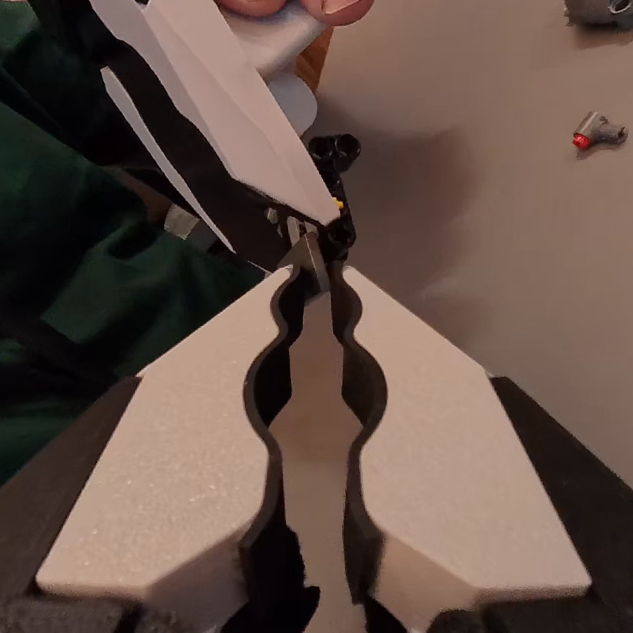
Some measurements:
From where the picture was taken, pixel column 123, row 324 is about 32 cm away.
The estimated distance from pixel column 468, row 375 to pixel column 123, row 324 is 26 cm.
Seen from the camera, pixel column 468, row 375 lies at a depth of 10 cm.
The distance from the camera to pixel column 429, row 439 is 8 cm.
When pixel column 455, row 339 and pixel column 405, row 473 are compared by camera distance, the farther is pixel column 455, row 339.
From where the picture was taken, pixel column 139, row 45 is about 14 cm away.
